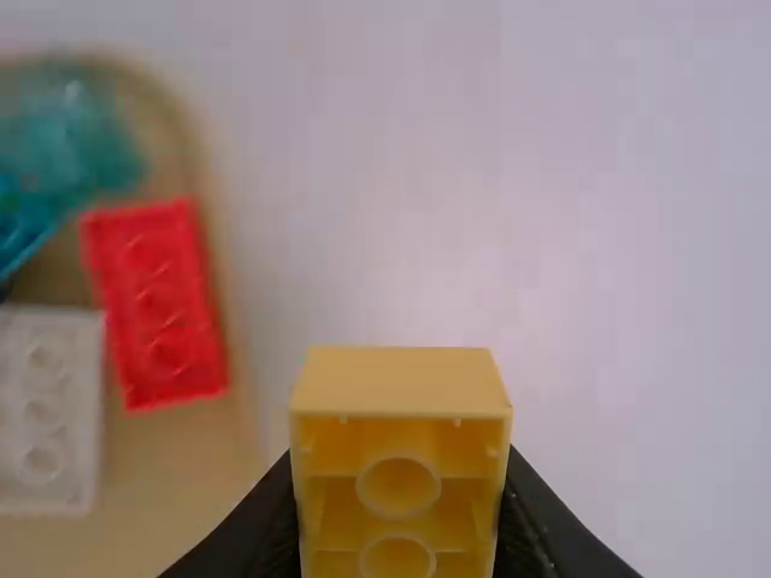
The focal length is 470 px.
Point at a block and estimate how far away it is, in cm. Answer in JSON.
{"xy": [400, 430], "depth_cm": 7.1}
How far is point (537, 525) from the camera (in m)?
0.06
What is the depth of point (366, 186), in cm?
16.8
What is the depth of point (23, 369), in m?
0.14
